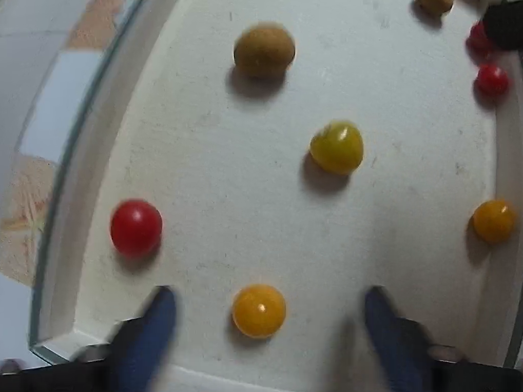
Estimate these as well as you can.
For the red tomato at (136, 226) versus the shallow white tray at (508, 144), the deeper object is the shallow white tray.
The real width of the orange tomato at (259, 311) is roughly 2.1 cm.
